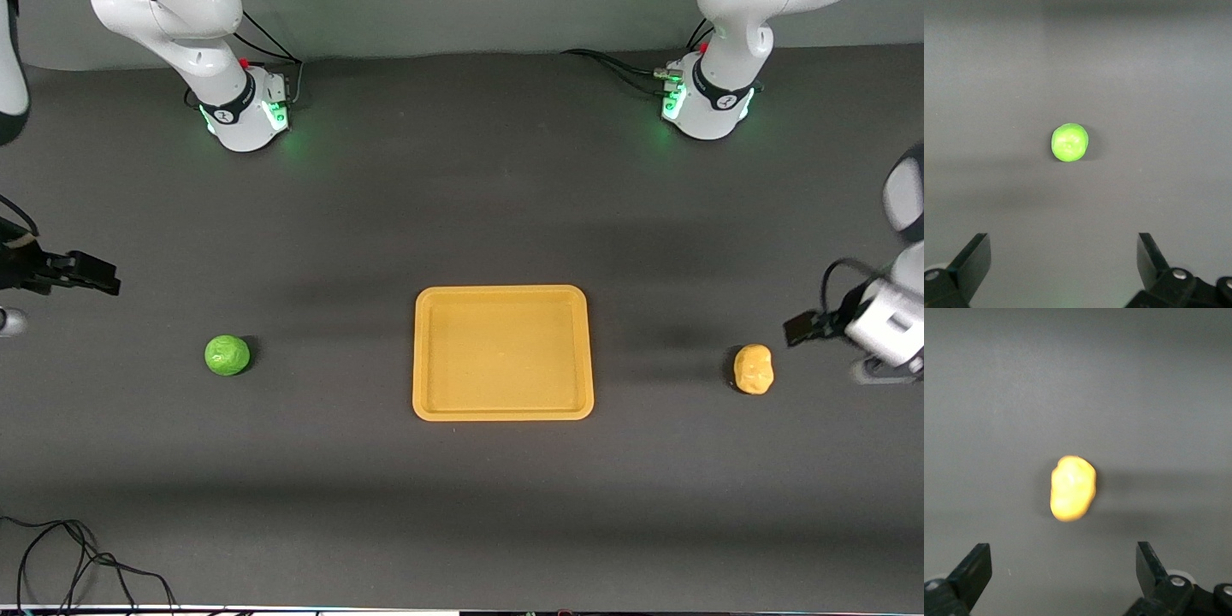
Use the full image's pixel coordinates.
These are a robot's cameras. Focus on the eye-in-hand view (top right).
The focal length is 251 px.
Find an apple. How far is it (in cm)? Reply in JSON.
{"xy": [1070, 143], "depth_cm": 47.2}
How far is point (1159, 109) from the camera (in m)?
0.52
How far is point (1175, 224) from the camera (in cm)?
58.2
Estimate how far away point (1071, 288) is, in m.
0.62
